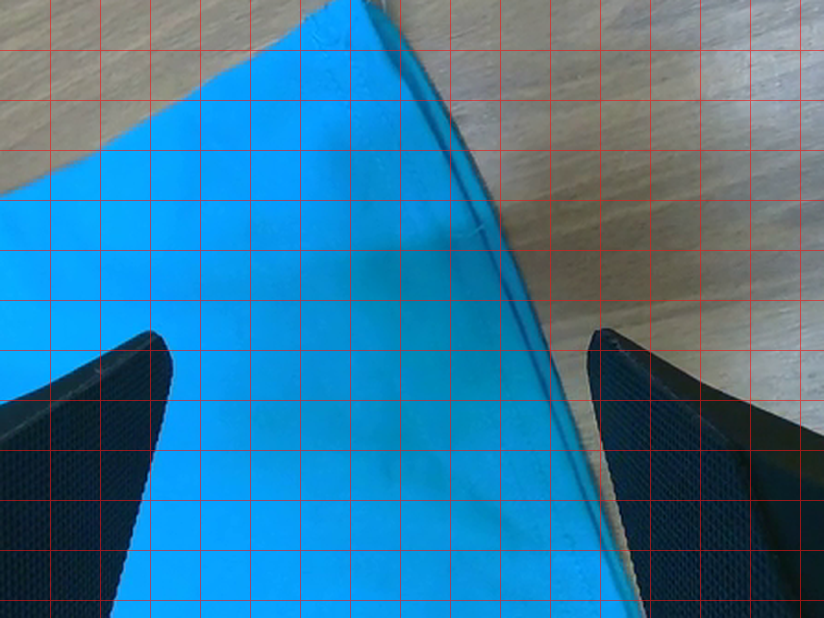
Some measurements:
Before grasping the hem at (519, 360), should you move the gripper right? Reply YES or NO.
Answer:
YES
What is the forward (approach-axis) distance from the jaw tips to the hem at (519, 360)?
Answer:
Approx. 0.027 meters
